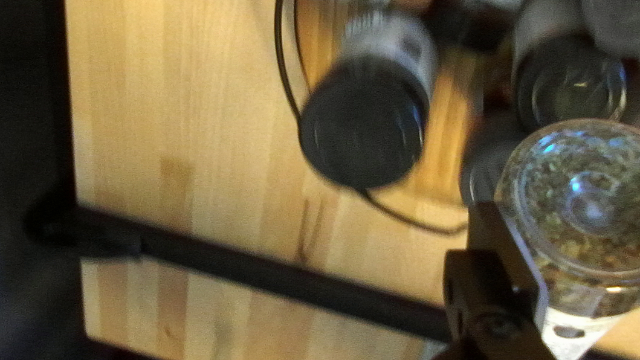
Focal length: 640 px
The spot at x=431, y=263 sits 47.8 centimetres from the camera.
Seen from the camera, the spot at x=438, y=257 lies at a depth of 47.3 centimetres.
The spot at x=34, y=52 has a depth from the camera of 65.5 centimetres.
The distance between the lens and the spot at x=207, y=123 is 46.5 centimetres.
